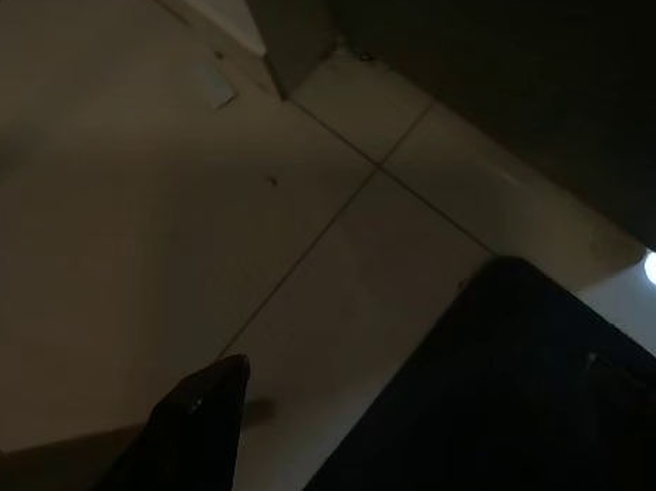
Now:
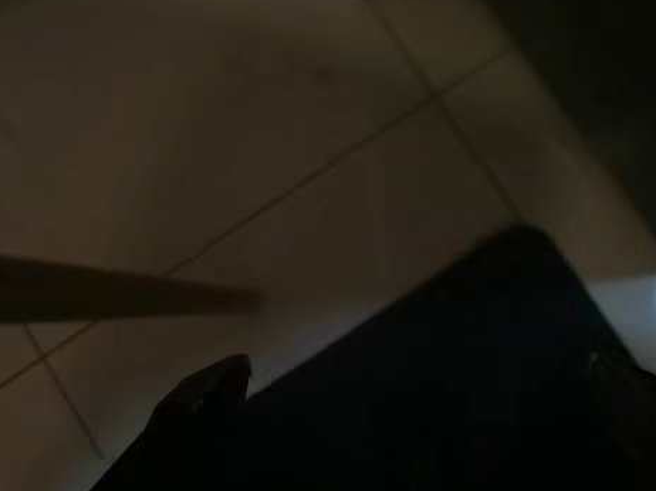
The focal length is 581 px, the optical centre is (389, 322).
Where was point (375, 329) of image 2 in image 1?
[392, 399]
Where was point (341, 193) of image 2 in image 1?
[321, 282]
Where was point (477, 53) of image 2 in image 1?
[404, 116]
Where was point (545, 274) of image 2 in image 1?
[533, 296]
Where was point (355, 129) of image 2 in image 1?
[315, 220]
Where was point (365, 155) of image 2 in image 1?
[332, 240]
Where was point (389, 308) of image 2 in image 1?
[399, 375]
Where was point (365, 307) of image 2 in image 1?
[376, 380]
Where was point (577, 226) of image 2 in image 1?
[547, 243]
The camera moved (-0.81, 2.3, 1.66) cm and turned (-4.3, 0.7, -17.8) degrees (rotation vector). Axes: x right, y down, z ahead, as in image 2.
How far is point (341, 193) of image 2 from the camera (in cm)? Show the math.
Same point in image 1: (321, 282)
Lens distortion: small
With the camera's turn undone = (321, 282) rotated by (4.3, -0.7, 17.8) degrees = (336, 218)
Shift in y = 218 − 193 = 25 px
Pixels from centre = 218 − 322 = -104 px
Depth = (focal length × move down − pixels from centre × move ahead) / shift = (581 × 2.3 − (-104) × 1.66) / 25 = (1336.3 − (-172.64)) / 25 = 1508.94 / 25 = 60.4 cm
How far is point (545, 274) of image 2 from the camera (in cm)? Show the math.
Same point in image 1: (533, 296)
Lens distortion: small
With the camera's turn undone = (533, 296) rotated by (4.3, -0.7, 17.8) degrees = (534, 297)
Shift in y = 297 − 274 = 23 px
Pixels from centre = 297 − 322 = -25 px
Depth = (focal length × move down − pixels from centre × move ahead) / shift = (581 × 2.3 − (-25) × 1.66) / 23 = (1336.3 − (-41.5)) / 23 = 1377.8 / 23 = 59.9 cm
